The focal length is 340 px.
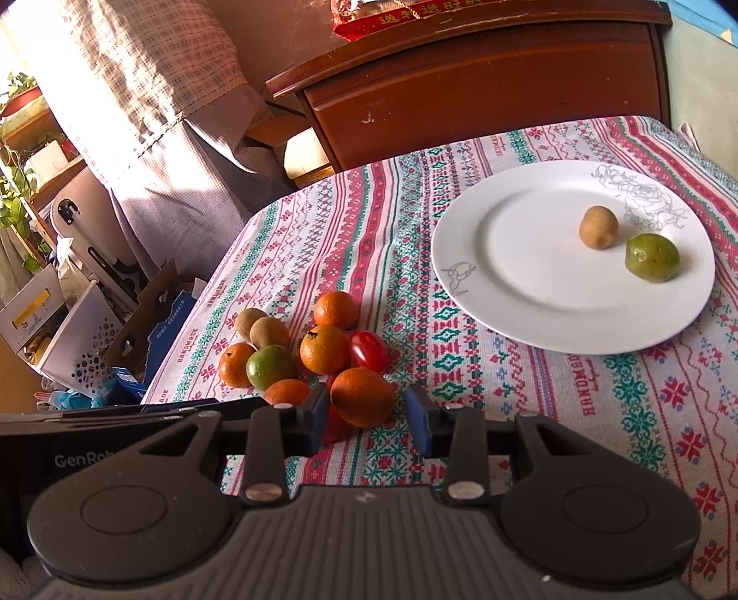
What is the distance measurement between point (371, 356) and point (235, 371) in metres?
0.098

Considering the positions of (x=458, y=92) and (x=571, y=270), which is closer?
(x=571, y=270)

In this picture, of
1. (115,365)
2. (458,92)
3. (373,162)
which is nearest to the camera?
(458,92)

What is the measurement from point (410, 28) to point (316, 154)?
0.306m

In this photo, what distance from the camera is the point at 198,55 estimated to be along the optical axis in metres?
0.450

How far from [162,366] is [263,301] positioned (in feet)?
0.406

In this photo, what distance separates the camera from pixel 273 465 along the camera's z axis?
0.216 ft

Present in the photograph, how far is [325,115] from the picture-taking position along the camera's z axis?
369mm

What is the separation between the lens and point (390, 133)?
37.1cm

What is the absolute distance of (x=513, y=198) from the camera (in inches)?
9.90

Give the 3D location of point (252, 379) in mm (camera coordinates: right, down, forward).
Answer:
(-72, 44, 209)

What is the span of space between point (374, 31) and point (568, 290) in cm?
54.8

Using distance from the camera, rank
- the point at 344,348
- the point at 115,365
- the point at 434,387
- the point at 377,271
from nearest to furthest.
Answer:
the point at 434,387
the point at 344,348
the point at 377,271
the point at 115,365

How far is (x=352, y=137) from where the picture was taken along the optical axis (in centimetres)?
38.5

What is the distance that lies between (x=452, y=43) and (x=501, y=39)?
5.3 cm

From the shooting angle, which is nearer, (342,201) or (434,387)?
(434,387)

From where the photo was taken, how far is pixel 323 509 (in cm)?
5.2

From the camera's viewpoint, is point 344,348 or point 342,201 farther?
point 342,201

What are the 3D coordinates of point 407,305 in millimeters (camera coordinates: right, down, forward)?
(29, -3, 226)

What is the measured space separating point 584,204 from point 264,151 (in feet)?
1.723

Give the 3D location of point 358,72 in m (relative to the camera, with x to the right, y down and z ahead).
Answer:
(-0.007, -0.267, 0.320)

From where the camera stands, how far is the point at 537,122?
31.3cm

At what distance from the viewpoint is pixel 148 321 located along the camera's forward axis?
54.7cm
